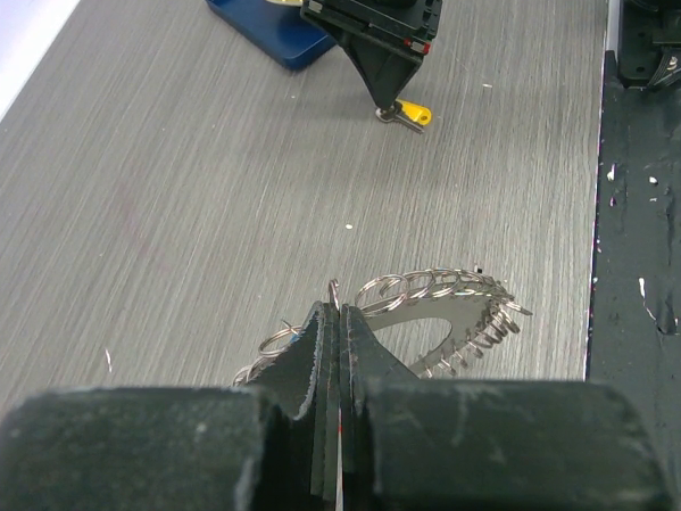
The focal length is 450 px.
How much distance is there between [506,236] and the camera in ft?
1.125

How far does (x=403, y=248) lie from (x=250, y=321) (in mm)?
138

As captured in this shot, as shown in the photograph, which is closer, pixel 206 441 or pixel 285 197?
pixel 206 441

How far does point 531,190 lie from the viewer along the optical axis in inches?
13.89

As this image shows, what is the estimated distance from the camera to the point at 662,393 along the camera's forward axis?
0.272m

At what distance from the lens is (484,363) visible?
1.010ft

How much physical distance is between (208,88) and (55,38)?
312mm

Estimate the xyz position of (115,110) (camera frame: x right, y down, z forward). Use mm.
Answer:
(-267, -172, 532)

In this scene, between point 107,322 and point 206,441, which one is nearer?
point 206,441

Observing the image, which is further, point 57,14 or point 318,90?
point 57,14

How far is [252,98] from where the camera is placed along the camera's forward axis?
0.480 m

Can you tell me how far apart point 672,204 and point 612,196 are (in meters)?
0.040

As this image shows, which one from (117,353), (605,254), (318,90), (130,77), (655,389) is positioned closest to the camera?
(655,389)

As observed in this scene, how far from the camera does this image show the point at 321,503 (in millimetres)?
71

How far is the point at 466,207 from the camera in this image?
361mm

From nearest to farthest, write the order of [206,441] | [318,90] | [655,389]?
[206,441]
[655,389]
[318,90]

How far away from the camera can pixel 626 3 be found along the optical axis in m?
0.393

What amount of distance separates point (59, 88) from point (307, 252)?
1.463ft

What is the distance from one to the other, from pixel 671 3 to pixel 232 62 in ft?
1.406

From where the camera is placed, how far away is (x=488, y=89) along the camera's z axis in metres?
0.406

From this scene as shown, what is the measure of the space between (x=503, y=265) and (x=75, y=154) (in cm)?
48.2

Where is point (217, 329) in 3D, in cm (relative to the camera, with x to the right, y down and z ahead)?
(-10.2, 6.2, 37.3)

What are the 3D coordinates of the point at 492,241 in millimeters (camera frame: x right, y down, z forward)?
(118, -11, 343)
